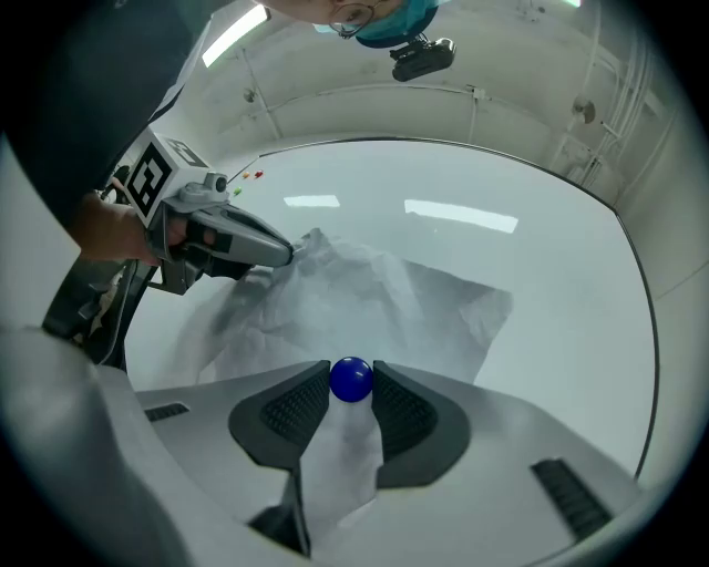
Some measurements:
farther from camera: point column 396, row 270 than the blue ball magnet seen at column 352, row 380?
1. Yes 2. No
1

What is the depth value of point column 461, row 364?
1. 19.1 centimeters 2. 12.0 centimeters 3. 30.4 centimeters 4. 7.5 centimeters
2

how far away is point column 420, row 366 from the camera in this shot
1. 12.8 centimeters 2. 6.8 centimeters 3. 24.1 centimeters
1

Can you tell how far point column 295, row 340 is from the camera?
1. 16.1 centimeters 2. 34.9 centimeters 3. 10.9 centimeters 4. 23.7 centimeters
1

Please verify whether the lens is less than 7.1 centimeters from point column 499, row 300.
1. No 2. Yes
1

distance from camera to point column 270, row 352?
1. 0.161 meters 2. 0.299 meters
1

